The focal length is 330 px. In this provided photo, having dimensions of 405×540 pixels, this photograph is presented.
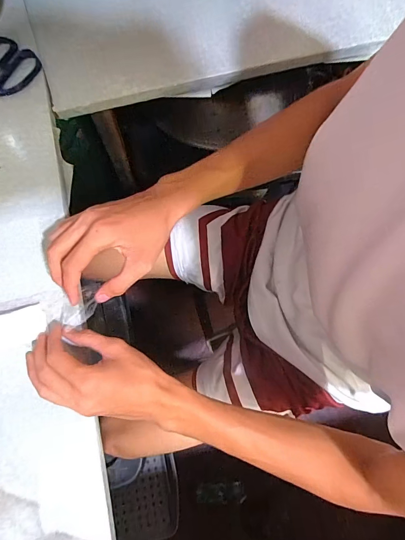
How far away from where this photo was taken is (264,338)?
0.53 m

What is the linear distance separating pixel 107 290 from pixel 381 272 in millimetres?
265

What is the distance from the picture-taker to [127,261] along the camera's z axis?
1.141ft

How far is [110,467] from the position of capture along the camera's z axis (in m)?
0.64

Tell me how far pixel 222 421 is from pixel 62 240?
253 mm

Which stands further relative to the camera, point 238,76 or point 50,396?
point 238,76

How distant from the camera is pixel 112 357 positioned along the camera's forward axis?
34.3 centimetres

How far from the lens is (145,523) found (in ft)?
2.77

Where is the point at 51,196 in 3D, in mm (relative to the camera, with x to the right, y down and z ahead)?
(-194, -93, 417)

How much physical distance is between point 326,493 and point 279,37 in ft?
1.88

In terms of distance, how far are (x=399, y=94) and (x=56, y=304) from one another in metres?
0.39

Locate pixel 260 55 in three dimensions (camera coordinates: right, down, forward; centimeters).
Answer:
(7.8, -29.4, 46.7)

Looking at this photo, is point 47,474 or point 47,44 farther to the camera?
point 47,44

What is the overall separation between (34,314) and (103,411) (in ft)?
0.47

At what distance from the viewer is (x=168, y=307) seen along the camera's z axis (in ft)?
3.62

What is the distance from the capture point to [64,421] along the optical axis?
1.189 feet

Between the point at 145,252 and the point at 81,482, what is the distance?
0.869 feet

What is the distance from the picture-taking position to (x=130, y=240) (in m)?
0.34

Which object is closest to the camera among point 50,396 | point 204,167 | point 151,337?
point 50,396

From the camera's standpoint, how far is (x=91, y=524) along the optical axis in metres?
0.34

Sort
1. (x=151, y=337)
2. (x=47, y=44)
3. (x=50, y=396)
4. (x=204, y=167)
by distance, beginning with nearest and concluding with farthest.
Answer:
(x=50, y=396), (x=204, y=167), (x=47, y=44), (x=151, y=337)

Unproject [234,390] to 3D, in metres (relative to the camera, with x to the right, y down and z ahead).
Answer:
(0.048, 0.188, 0.511)
